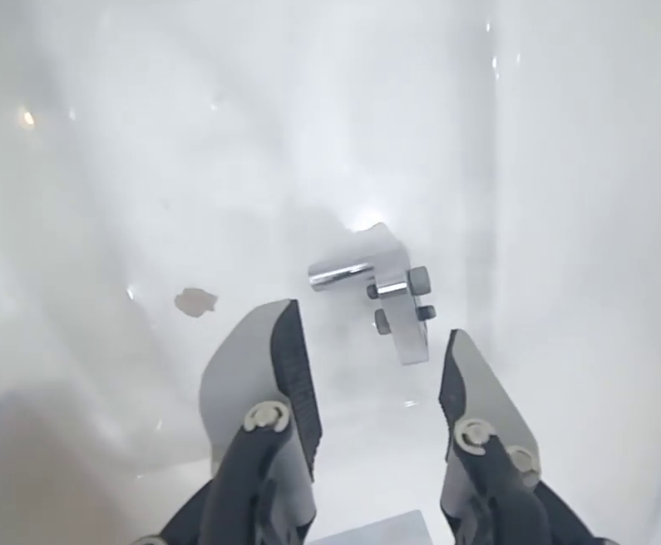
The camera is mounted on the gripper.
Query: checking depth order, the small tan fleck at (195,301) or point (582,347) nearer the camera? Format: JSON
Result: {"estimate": "small tan fleck at (195,301)"}
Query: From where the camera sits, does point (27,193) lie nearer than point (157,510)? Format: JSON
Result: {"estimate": true}
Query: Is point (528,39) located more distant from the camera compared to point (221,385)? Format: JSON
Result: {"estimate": true}
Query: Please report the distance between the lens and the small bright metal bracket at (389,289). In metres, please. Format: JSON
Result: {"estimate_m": 0.135}
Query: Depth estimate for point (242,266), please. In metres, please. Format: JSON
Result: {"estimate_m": 0.141}
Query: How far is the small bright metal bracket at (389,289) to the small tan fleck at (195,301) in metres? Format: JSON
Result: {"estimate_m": 0.068}
